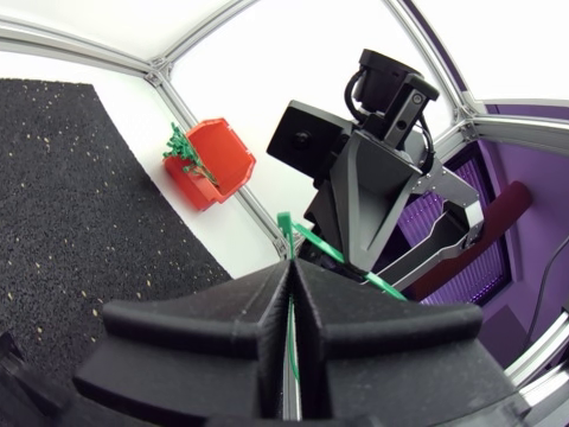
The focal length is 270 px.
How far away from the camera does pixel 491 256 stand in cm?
287.8

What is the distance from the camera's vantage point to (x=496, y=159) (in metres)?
2.142

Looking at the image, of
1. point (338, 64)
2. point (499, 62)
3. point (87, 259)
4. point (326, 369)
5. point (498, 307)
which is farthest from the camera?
point (498, 307)

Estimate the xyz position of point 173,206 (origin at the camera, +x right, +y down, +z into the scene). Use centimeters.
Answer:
(-19.5, -0.9, 44.6)

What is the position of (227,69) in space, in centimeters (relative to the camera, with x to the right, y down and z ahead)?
(-17.1, -41.8, 69.4)

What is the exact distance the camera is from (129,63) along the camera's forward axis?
0.511 meters

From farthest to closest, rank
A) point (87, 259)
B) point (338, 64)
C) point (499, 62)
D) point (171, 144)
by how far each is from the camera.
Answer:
point (338, 64), point (499, 62), point (171, 144), point (87, 259)

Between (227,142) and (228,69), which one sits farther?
(228,69)

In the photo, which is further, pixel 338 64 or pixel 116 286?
pixel 338 64

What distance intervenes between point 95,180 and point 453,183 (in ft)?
1.605

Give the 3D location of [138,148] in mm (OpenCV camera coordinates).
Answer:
(-270, -114, 433)

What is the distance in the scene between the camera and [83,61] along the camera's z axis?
35.9 centimetres

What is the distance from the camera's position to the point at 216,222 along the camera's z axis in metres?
0.569

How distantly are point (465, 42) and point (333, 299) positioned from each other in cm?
80.9

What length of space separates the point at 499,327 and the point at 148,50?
12.473 ft

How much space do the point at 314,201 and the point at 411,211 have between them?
281.3 centimetres

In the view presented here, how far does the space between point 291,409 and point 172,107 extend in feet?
2.573

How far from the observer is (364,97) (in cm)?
21.8

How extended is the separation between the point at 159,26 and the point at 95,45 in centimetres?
20.5

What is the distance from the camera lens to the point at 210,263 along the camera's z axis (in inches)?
16.78

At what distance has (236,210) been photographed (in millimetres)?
720

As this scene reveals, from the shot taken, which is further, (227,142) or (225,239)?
(227,142)

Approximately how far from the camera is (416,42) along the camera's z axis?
645 mm
